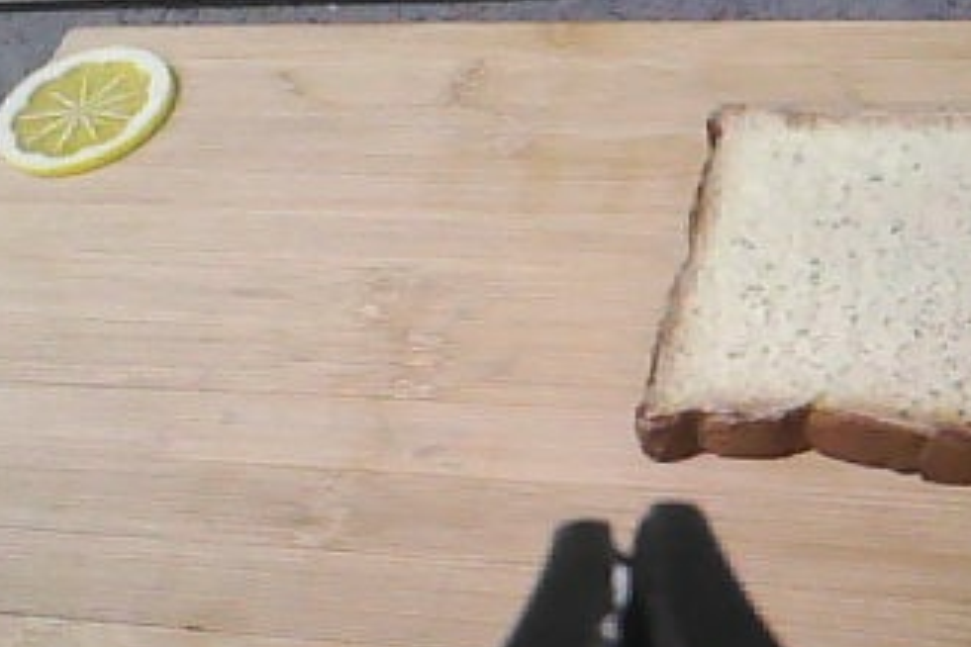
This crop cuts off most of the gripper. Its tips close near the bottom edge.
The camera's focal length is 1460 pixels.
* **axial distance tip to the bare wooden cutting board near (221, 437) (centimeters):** 24.0
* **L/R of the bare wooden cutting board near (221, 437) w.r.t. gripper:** left
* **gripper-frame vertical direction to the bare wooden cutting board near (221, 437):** down
